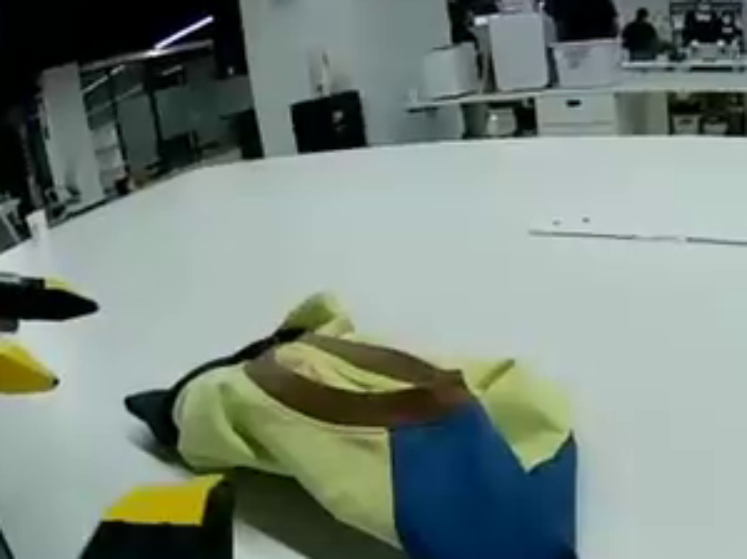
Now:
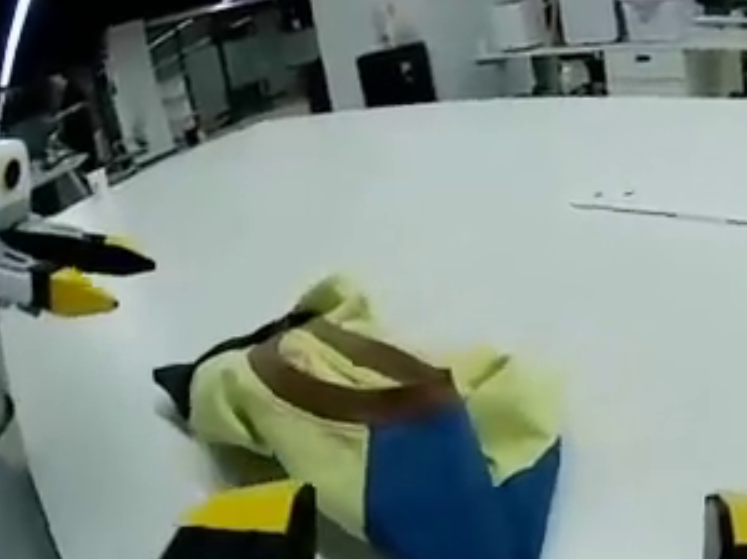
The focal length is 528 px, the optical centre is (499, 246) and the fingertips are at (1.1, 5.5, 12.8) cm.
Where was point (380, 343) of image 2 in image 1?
[386, 349]
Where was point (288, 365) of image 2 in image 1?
[291, 374]
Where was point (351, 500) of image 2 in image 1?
[377, 501]
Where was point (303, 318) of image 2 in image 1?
[293, 334]
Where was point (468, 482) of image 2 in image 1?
[496, 475]
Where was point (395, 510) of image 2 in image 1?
[426, 507]
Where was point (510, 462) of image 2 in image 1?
[532, 455]
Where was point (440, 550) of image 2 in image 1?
[477, 543]
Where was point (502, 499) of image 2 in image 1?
[534, 487]
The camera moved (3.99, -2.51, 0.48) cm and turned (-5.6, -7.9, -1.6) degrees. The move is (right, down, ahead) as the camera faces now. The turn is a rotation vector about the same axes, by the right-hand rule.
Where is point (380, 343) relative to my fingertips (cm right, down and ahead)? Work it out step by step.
Match in image 1: (386, 349)
Lens distortion: small
Corrected for the turn = (386, 349) rotated by (5.6, 7.9, 1.6) degrees = (459, 293)
Parallax in x = 459 - 380 = 79 px
Pixels from centre = 459 - 499 = -40 px
Depth = (focal length · move right - pixels from centre · move ahead) / parallax = (528 · 3.99 - (-40) · 0.48) / 79 = (2106.72 - (-19.2)) / 79 = 2125.92 / 79 = 26.9 cm
Right of the camera ≈ -6.3 cm
Down from the camera ≈ 5.1 cm
From the fingertips = (right, down, depth) - fingertips = (-6.3, 5.1, 26.9) - (1.1, 5.5, 12.8) = (-7.4, -0.4, 14.1) cm
If I closed now, would that point be between the fingertips? no
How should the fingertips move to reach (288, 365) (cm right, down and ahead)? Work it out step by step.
Match in image 1: (291, 374)
Lens distortion: large, but it mostly cancels out here
Corrected for the turn = (291, 374) rotated by (5.6, 7.9, 1.6) degrees = (372, 312)
Parallax in x = 372 - 288 = 84 px
Pixels from centre = 372 - 499 = -127 px
Depth = (focal length · move right - pixels from centre · move ahead) / parallax = (528 · 3.99 - (-127) · 0.48) / 84 = (2106.72 - (-60.96)) / 84 = 2167.68 / 84 = 25.8 cm
Right of the camera ≈ -11.2 cm
Down from the camera ≈ 6.3 cm
From the fingertips = (right, down, depth) - fingertips = (-11.2, 6.3, 25.8) - (1.1, 5.5, 12.8) = (-12.3, 0.8, 13.0) cm
If I closed now, would that point be between the fingertips? no
